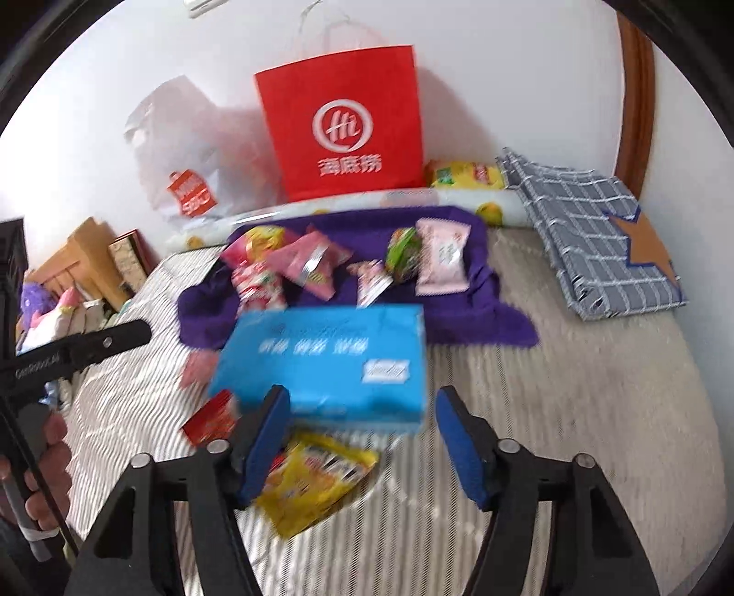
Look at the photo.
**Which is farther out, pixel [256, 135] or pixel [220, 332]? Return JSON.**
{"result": "pixel [256, 135]"}

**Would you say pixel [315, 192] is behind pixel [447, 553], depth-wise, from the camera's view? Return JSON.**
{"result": true}

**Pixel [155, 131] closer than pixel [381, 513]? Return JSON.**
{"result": false}

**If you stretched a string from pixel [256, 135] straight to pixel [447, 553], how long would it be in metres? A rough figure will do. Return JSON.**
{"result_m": 0.63}

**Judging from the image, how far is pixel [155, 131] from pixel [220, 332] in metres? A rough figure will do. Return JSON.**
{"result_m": 0.35}

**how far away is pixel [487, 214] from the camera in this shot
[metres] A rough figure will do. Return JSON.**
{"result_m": 0.36}

